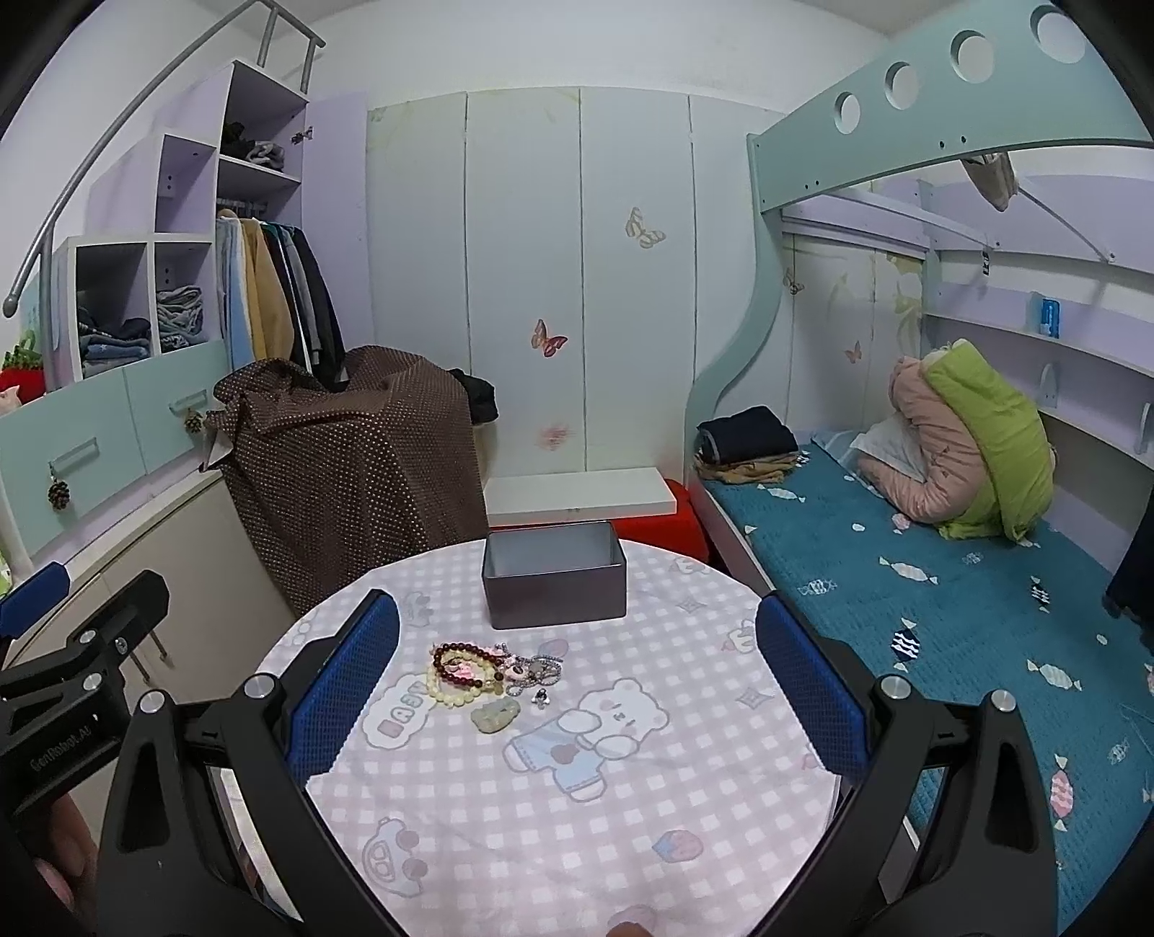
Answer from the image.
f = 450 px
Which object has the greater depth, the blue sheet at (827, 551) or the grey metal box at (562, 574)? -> The blue sheet is farther.
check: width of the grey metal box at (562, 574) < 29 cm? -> yes
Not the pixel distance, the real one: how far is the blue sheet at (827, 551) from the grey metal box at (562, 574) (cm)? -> Looks like 86.7 cm.
